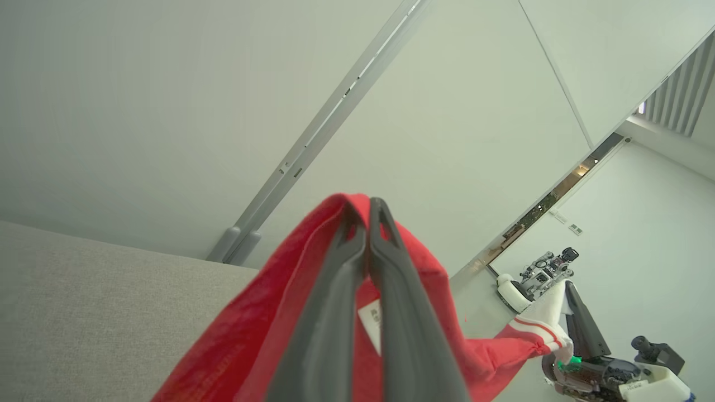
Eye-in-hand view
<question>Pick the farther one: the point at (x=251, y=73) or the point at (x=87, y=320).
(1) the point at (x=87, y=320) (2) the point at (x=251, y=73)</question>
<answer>(2)</answer>
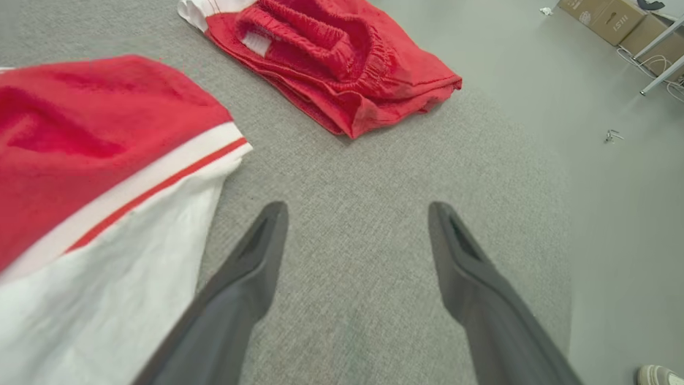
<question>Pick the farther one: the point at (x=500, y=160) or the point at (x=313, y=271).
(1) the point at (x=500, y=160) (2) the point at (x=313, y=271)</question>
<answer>(1)</answer>
